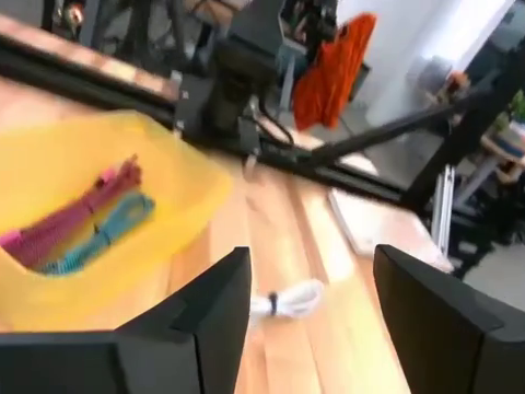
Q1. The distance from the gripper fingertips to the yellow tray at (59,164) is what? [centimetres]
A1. 25.1 cm.

